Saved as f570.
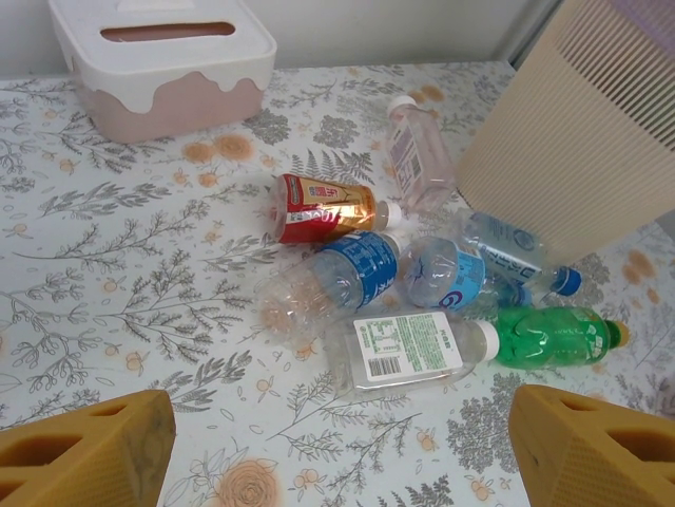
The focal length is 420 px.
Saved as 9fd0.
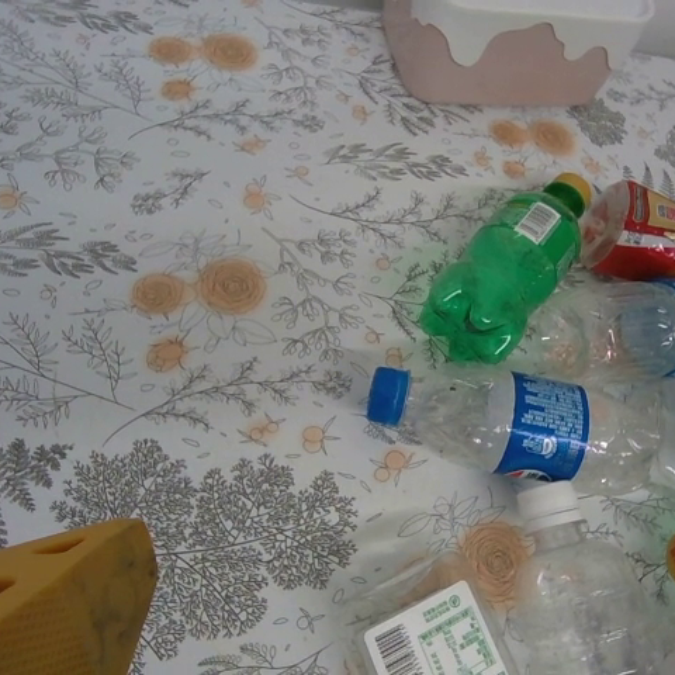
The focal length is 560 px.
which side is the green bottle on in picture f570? right
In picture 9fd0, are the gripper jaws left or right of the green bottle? left
